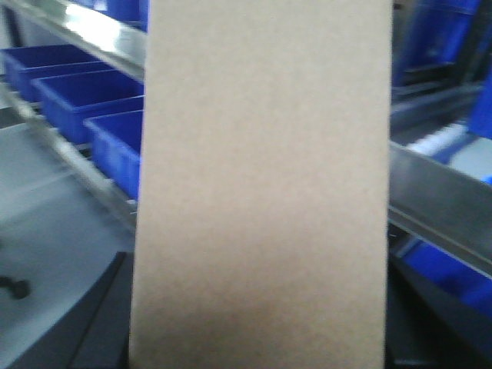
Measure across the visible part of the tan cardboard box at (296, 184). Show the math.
Physical span: about 5.1 cm
Opposite edges: (140, 181), (387, 187)
Span in pixels = sqrt((387 - 140)^2 + (187 - 181)^2) = 247 px
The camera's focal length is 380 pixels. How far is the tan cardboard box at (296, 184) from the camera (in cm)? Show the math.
Distance = focal length * physical span / span in pixels = 380 * 5.1 / 247 = 7.8 cm
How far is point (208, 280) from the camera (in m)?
0.077
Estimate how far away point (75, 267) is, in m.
1.457
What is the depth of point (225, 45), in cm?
7.5
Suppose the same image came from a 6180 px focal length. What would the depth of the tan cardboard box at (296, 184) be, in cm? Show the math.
Distance = focal length * physical span / span in pixels = 6180 * 5.1 / 247 = 127.6 cm
